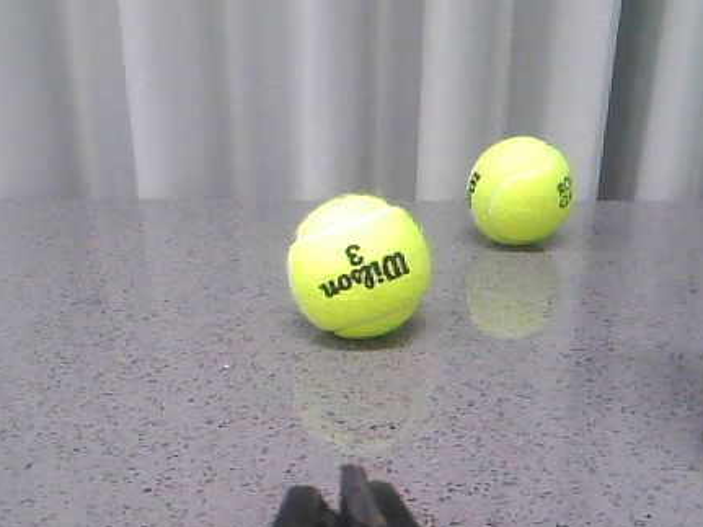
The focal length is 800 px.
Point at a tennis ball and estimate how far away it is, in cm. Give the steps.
Pixel: (358, 256)
Edge pixels: (287, 265), (429, 265)
Span in pixels = 429 - 287 = 142 px
Real span ≈ 6.7 cm
Depth = focal length × real span / span in pixels = 800 × 6.7 / 142 = 37.7 cm
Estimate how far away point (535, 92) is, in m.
0.640
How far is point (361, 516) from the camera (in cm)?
10.1
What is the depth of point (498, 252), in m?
0.521
